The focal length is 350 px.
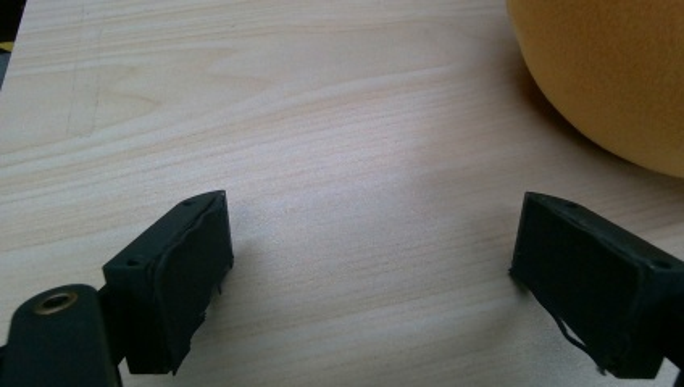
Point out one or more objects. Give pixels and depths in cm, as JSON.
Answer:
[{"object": "orange plush toy", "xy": [612, 73], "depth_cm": 8.7}]

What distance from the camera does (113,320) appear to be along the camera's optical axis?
62 mm

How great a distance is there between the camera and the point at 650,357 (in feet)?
0.20

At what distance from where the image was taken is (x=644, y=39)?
77 millimetres

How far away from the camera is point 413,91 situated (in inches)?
5.37

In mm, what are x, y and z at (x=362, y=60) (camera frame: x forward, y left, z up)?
(144, -8, 55)

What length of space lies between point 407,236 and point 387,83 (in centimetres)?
6.4

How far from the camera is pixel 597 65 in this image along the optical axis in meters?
0.09

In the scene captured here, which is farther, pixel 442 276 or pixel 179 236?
pixel 442 276

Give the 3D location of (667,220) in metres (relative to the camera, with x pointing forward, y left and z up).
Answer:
(0.112, -0.105, -0.008)

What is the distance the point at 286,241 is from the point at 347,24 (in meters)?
0.10

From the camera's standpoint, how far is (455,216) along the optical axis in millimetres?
113

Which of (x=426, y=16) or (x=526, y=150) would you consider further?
(x=426, y=16)

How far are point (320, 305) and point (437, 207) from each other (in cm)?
4.9

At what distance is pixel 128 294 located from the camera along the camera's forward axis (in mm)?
61

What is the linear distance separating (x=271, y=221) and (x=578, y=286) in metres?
0.08

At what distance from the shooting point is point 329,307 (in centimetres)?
10.0

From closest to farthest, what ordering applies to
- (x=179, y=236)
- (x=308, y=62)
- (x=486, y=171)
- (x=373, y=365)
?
(x=179, y=236) → (x=373, y=365) → (x=486, y=171) → (x=308, y=62)
